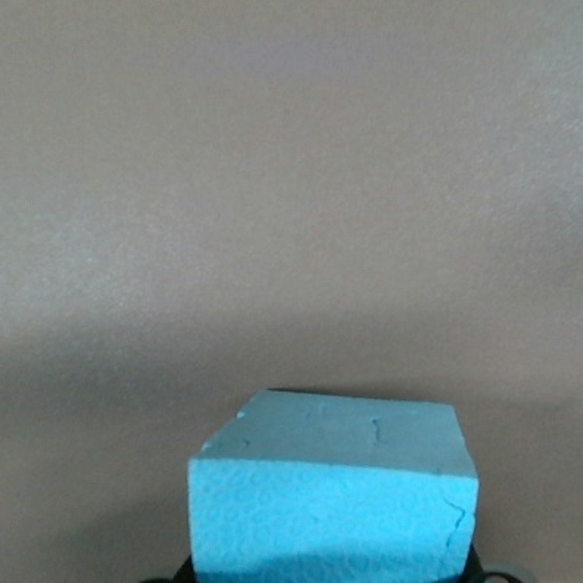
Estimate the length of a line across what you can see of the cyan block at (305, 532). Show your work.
Physical size ≈ 5.8 cm
Edge pixels: (190, 532), (471, 532)
Size in the image = 471 − 190 = 281 px
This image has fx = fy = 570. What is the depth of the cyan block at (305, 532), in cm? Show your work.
Depth = focal length × physical size ÷ size in the image = 570 × 5.8 ÷ 281 = 11.8 cm
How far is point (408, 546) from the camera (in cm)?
11.7
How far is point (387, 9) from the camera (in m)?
0.160
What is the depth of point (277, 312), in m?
0.172
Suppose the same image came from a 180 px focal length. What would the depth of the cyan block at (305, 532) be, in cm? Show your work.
Depth = focal length × physical size ÷ size in the image = 180 × 5.8 ÷ 281 = 3.7 cm
